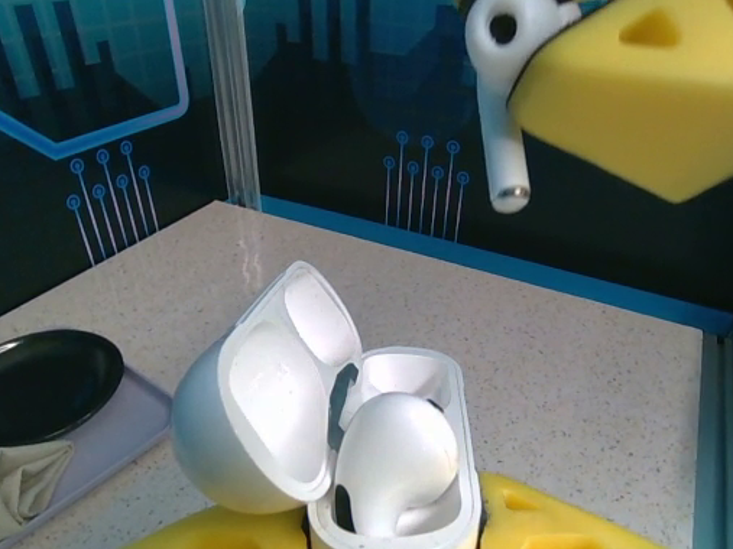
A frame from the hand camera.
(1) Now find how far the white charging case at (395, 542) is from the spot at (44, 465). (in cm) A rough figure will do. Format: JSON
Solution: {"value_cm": 45}
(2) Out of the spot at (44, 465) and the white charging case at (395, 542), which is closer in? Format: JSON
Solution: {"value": "white charging case at (395, 542)"}
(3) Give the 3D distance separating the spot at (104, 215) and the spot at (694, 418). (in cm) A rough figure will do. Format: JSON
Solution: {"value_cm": 70}
